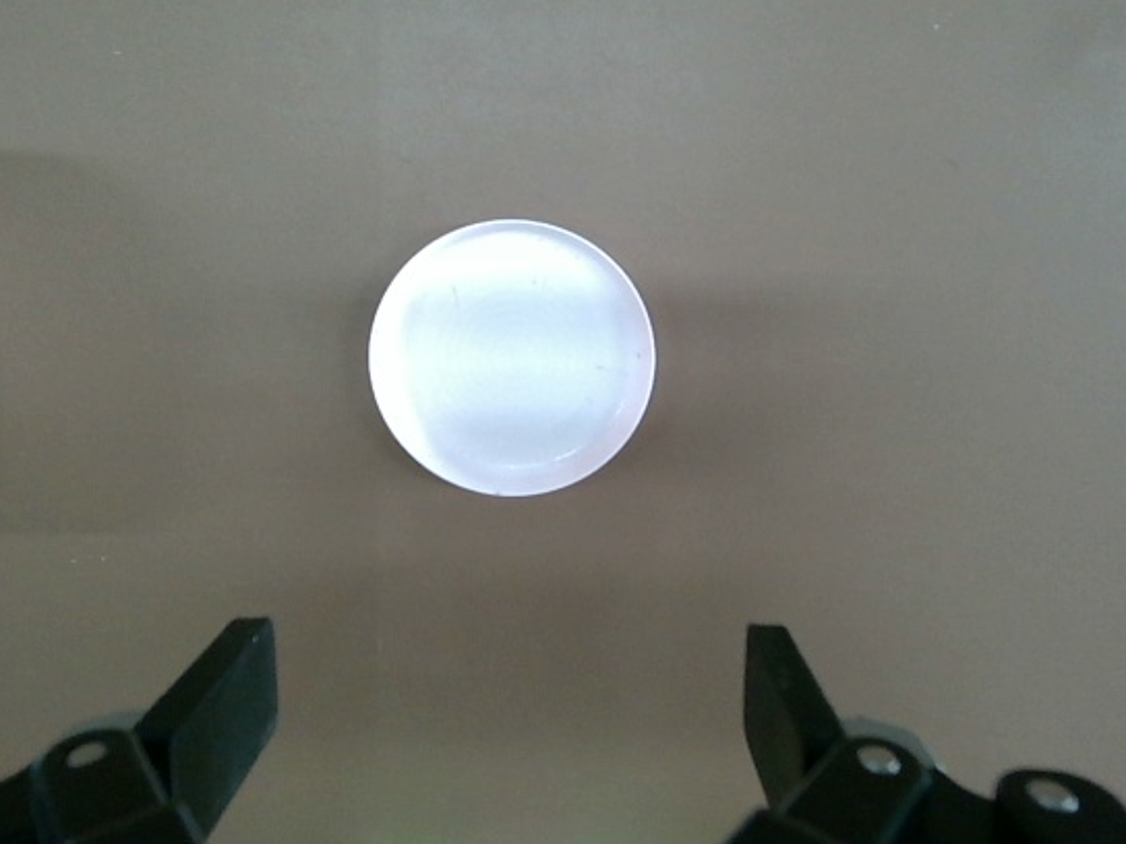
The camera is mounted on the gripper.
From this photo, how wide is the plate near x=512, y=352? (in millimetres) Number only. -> 186
